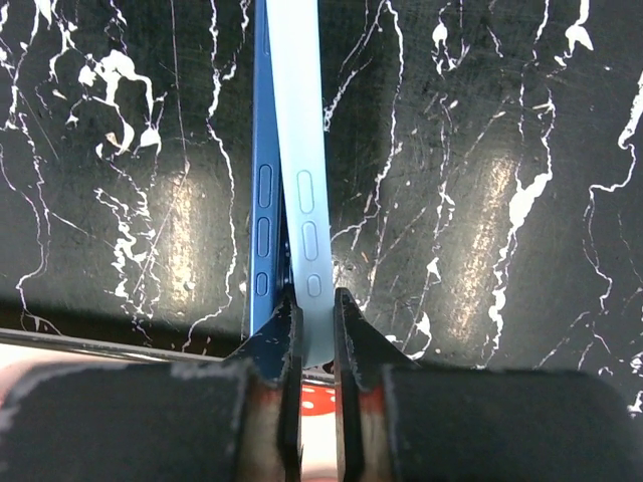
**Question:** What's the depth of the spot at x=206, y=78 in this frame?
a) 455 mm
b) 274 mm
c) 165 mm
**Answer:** c

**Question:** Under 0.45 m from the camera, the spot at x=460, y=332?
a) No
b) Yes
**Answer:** b

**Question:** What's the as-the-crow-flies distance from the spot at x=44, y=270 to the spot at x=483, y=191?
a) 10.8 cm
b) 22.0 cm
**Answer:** b

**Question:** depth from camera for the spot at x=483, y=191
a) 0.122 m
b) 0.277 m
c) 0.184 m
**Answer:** c

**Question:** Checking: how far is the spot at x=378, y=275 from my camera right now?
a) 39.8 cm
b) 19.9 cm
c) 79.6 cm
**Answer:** b

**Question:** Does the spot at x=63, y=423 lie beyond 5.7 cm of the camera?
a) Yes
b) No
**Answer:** b

